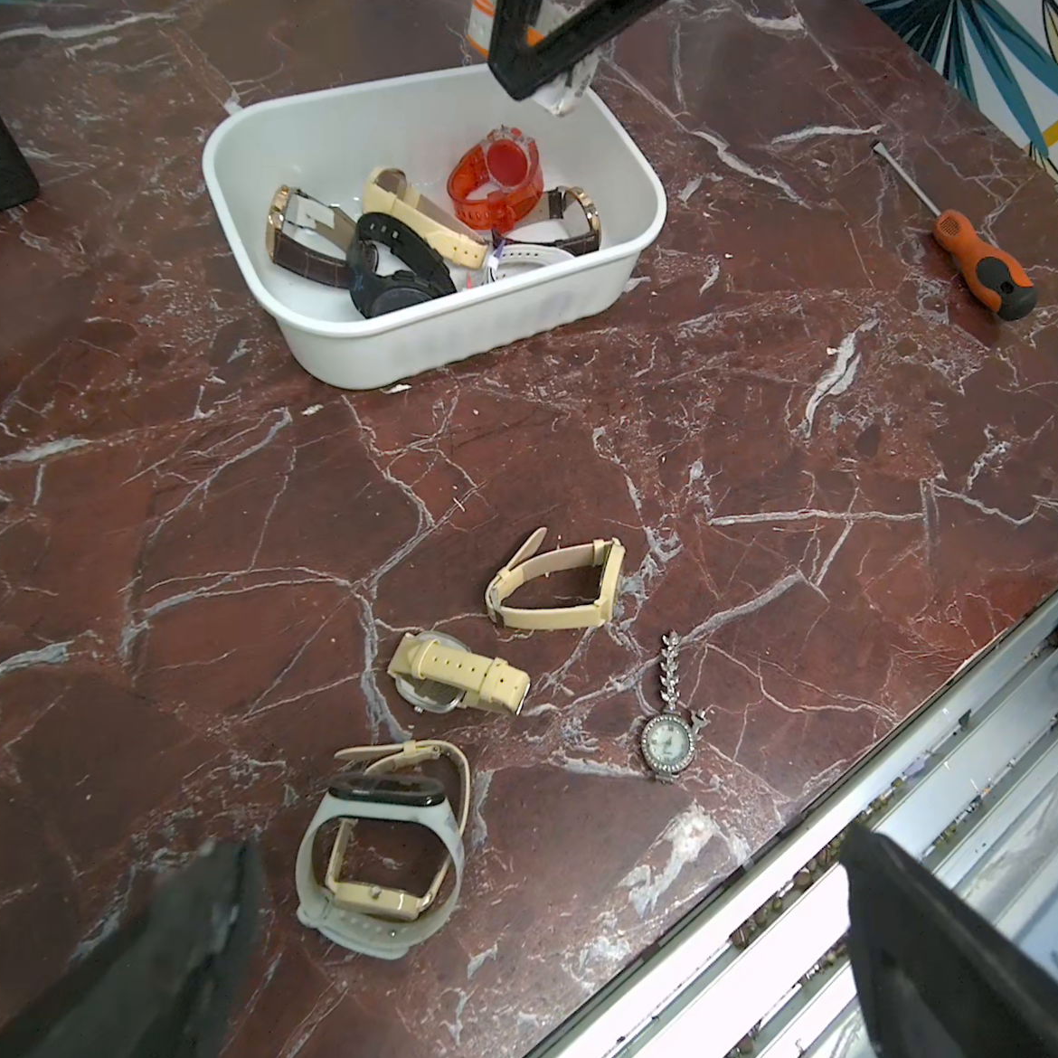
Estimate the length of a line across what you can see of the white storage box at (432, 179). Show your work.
Physical span ≈ 16.9 cm
Edge pixels: (398, 77), (489, 348)
Span in pixels = √((489 − 398)² + (348 − 77)²) = 286 px
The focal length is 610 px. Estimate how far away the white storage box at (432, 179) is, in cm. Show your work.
Distance = focal length × physical span / span in pixels = 610 × 16.9 / 286 = 36.0 cm
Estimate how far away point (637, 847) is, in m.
0.283
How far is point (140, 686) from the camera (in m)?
0.276
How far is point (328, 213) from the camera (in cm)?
37.7
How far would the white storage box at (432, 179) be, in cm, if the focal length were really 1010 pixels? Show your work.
Distance = focal length × physical span / span in pixels = 1010 × 16.9 / 286 = 59.7 cm
